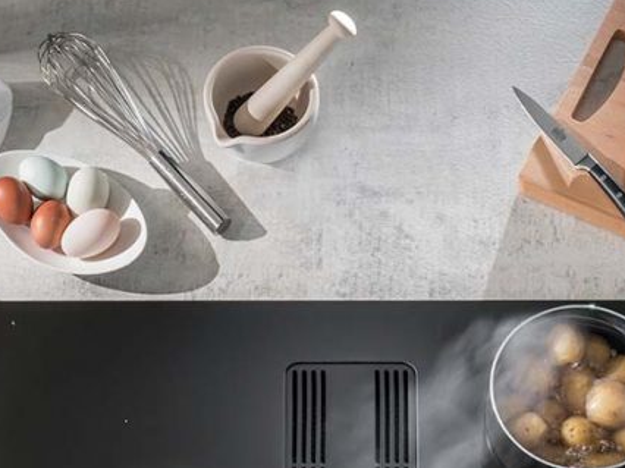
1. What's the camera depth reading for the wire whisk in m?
I'd say 1.99 m.
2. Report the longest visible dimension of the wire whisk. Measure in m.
0.31 m, roughly.
